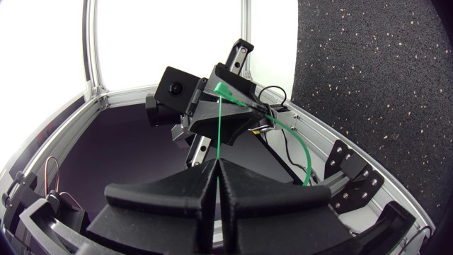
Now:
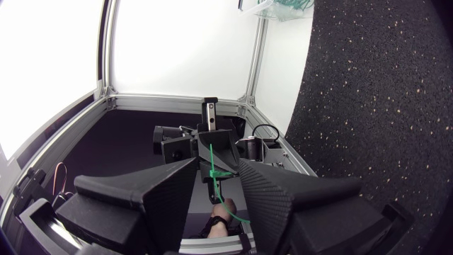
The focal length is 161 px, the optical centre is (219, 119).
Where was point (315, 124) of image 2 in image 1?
[321, 77]
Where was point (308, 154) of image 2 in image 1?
[321, 110]
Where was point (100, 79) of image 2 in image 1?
[88, 80]
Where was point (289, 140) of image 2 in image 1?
[296, 102]
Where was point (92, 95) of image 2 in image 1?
[82, 97]
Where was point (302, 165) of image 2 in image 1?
[317, 122]
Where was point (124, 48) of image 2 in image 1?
[109, 44]
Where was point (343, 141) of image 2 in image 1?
[354, 86]
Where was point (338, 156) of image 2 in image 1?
[353, 103]
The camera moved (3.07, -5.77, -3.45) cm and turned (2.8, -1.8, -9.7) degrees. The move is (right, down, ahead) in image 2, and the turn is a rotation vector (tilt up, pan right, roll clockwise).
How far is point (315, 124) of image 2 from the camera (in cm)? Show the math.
Same point in image 1: (321, 77)
Lens distortion: too large to triangulate
Depth by eye ~ 37.7 cm
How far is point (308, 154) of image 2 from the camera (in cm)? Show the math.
Same point in image 1: (321, 110)
Lens distortion: too large to triangulate
Depth by eye ~ 39.1 cm
